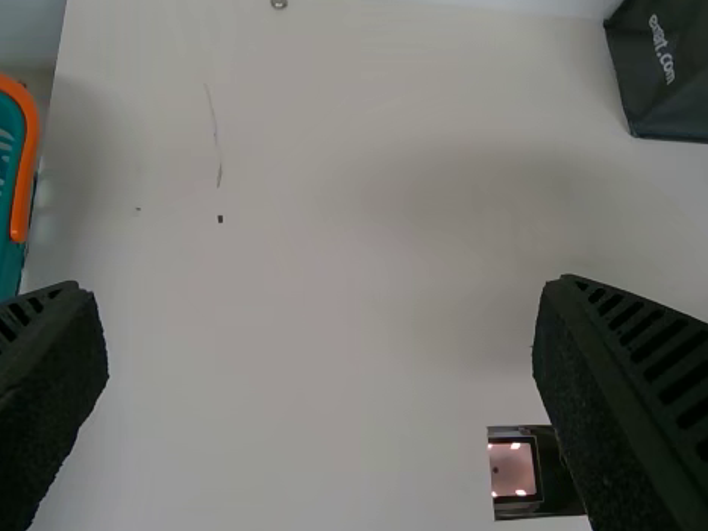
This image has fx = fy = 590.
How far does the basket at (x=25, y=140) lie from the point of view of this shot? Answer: approx. 36.0 cm
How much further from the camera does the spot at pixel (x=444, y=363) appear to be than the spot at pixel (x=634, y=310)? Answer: approx. 32.9 cm
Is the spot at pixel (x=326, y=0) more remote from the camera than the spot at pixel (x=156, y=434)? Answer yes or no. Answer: yes
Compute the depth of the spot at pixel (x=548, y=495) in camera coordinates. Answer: approx. 40.9 cm
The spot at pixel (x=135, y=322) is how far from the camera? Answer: approx. 39.8 cm
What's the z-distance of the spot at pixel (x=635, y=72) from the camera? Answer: approx. 52.7 cm
